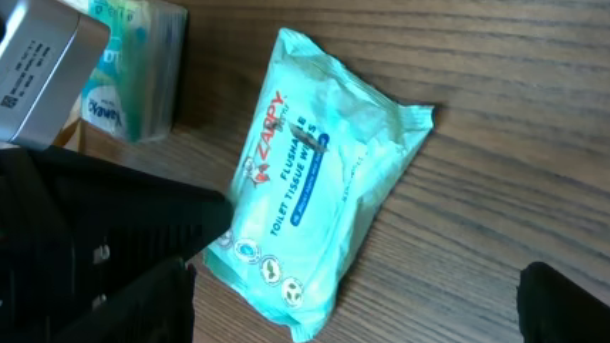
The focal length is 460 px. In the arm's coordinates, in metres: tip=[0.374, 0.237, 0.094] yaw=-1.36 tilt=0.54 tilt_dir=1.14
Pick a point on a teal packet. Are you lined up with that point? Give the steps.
Teal packet: at (336, 137)
Going straight down, the gripper lands at: (478, 176)
Offset right in the image ≈ -0.052 m
Offset up in the image ≈ 0.015 m
Image right, in the arm's axes = (cos(yaw), sin(yaw)) = (cos(-1.36), sin(-1.36)) = (0.209, -0.978)
Image up, in the arm's axes = (-sin(yaw), cos(yaw)) = (0.978, 0.209)
Move = offset right × image right + offset up × image up = -0.052 × (0.209, -0.978) + 0.015 × (0.978, 0.209) = (0.004, 0.054) m
Target = tip + move = (0.374, 0.237) + (0.004, 0.054) = (0.378, 0.291) m
Distance to move = √(0.004² + 0.054²) = 0.054 m
Lined up (within 0.02 m)? 0.054 ≥ 0.02, so no
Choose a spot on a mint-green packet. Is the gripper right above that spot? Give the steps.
Mint-green packet: at (131, 87)
Going straight down, the gripper lands at: (478, 176)
Offset right in the image ≈ -0.175 m
Offset up in the image ≈ 0.031 m
Image right, in the arm's axes = (cos(yaw), sin(yaw)) = (cos(-1.36), sin(-1.36)) = (0.209, -0.978)
Image up, in the arm's axes = (-sin(yaw), cos(yaw)) = (0.978, 0.209)
Move = offset right × image right + offset up × image up = -0.175 × (0.209, -0.978) + 0.031 × (0.978, 0.209) = (-0.006, 0.178) m
Target = tip + move = (0.374, 0.237) + (-0.006, 0.178) = (0.368, 0.415) m
Distance to move = √((-0.006)² + 0.178²) = 0.178 m
Lined up (within 0.02 m)? 0.178 ≥ 0.02, so no
